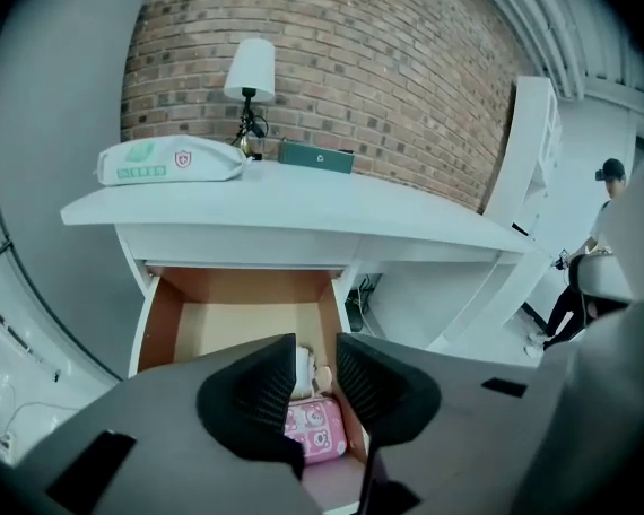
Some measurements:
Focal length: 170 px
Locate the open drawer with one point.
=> (x=163, y=324)
